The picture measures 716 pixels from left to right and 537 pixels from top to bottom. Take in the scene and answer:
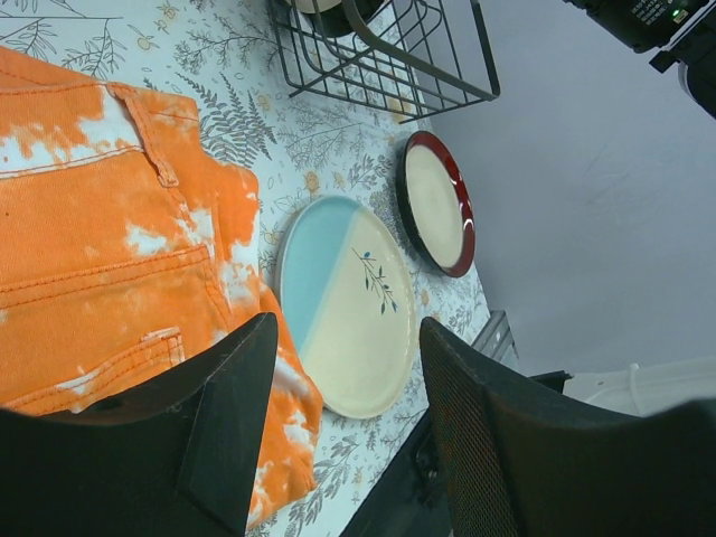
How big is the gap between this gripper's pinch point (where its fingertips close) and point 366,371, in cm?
27.6

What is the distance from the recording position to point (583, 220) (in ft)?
2.125

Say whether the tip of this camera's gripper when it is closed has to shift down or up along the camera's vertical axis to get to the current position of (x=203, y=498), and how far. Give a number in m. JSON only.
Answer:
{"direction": "down", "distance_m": 0.024}

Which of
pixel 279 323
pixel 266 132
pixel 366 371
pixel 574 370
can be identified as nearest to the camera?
pixel 279 323

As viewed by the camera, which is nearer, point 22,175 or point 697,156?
point 22,175

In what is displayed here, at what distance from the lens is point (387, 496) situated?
1.358 ft

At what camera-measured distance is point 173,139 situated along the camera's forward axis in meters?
0.271

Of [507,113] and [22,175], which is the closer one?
[22,175]

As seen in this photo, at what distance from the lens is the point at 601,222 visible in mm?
637

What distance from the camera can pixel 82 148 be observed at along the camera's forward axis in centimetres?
21.1

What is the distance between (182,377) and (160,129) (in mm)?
222

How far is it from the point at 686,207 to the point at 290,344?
0.572 m

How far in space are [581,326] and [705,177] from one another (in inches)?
10.53

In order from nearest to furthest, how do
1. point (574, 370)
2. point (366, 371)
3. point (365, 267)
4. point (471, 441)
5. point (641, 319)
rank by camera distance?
point (471, 441), point (366, 371), point (365, 267), point (641, 319), point (574, 370)

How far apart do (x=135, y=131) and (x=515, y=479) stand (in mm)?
242

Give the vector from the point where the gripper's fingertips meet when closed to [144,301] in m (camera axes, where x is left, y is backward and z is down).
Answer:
(0.105, -0.079, -0.003)

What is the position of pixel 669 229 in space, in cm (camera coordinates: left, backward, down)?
(-44.1, -59.6, -5.9)

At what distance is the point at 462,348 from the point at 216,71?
0.323 m

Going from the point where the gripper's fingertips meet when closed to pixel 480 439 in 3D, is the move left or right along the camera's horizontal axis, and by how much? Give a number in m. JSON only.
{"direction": "right", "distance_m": 0.024}

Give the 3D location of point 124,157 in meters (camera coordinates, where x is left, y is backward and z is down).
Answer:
(0.116, -0.224, -0.059)

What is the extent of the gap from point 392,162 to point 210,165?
0.303 m

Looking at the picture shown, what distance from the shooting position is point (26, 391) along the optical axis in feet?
0.587

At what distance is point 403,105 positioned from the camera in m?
0.604

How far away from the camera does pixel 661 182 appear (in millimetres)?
585

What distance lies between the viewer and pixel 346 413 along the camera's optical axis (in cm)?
37.5

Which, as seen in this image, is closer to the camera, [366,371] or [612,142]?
[366,371]

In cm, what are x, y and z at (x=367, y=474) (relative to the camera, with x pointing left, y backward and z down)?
(-1.7, -39.7, 18.4)
